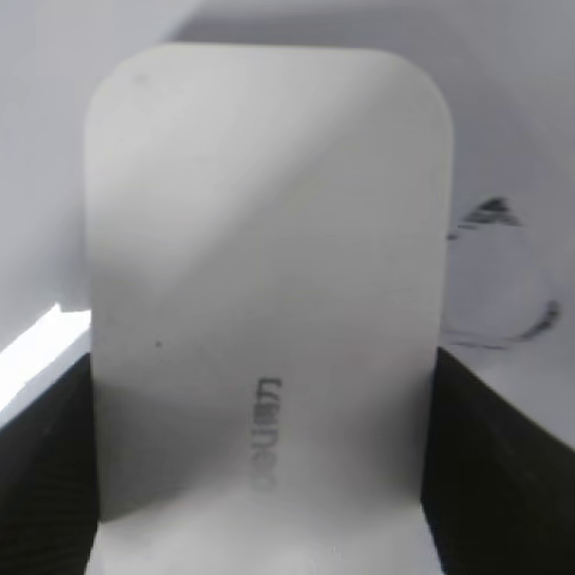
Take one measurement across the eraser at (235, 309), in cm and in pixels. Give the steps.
Physical span ≈ 5.9 cm
Opposite edges: (92, 309), (440, 309)
Apparent span = 440 - 92 = 348 px
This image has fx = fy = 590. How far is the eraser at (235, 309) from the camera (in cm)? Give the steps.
Depth = focal length × physical span / apparent span = 590 × 5.9 / 348 = 10.0 cm
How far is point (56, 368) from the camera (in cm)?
15.1
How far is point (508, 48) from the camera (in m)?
0.131
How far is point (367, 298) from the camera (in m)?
0.099
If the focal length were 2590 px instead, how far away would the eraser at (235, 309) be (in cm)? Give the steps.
Depth = focal length × physical span / apparent span = 2590 × 5.9 / 348 = 43.9 cm
